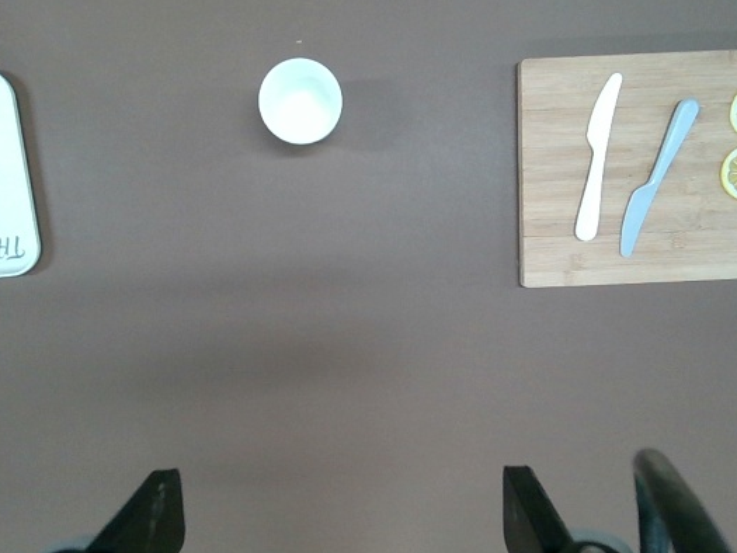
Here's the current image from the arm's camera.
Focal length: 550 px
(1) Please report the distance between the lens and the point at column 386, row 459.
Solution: 24.5 inches.
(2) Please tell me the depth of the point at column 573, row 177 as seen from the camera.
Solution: 22.2 inches.
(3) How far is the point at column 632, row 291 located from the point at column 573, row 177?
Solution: 5.7 inches.
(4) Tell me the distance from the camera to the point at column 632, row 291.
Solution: 23.3 inches.
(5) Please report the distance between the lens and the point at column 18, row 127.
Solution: 22.8 inches.
